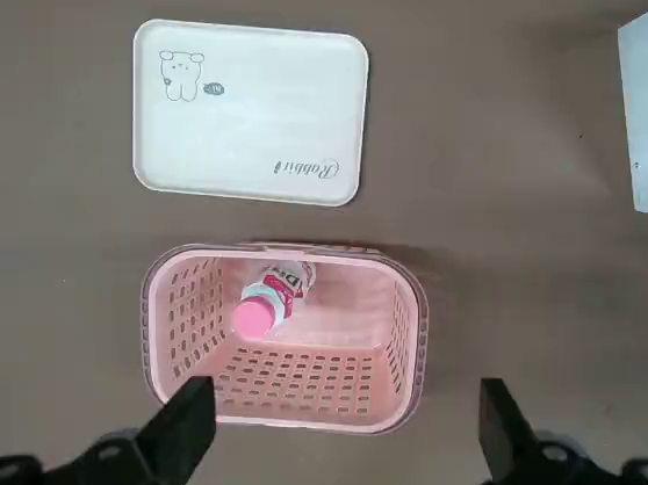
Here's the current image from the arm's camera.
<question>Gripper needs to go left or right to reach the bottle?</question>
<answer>Left</answer>
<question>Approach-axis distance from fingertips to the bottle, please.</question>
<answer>28.8 centimeters</answer>
